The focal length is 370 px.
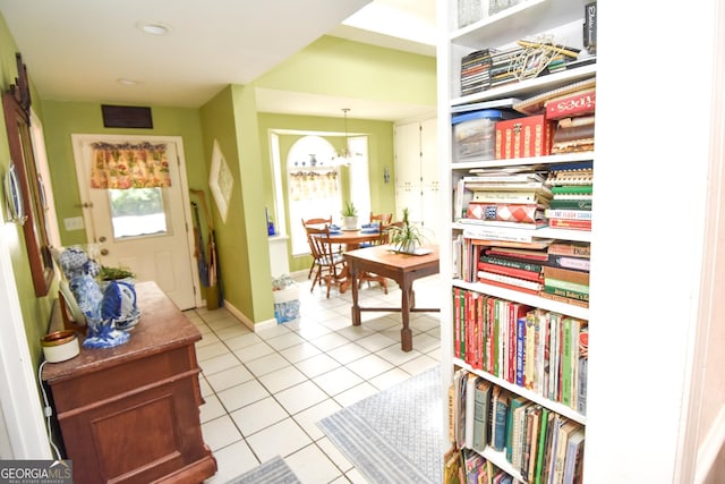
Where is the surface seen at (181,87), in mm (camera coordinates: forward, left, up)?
(3258, 1585, 1352)

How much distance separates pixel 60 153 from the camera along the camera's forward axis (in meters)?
3.52

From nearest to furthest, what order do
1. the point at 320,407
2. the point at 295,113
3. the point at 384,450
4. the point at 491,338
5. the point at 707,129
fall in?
the point at 707,129, the point at 491,338, the point at 384,450, the point at 320,407, the point at 295,113

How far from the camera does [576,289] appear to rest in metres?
1.16

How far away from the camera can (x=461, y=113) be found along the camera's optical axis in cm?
141

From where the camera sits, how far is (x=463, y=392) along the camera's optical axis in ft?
4.95

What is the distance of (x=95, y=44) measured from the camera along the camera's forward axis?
7.21 ft

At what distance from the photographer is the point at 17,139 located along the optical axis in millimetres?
1520

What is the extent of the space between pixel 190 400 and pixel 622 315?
1.81 m

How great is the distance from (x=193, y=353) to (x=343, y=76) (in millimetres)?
3232

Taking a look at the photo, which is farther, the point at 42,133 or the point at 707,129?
the point at 42,133

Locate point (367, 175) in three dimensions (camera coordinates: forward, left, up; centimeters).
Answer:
(618, -8, 111)

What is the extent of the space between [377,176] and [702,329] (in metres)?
5.55

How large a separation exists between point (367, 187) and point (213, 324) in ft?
11.0

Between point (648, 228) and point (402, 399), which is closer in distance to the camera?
point (648, 228)

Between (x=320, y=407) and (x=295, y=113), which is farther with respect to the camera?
(x=295, y=113)

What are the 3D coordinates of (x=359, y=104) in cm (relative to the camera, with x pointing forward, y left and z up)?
(453, 3, 167)

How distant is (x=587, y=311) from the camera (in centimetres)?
112

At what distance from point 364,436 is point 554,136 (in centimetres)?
185

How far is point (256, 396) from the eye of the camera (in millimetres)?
2617

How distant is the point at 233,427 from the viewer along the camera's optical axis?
229cm

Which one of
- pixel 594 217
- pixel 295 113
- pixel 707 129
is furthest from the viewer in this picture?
pixel 295 113

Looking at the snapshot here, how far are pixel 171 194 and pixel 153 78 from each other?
4.84 feet
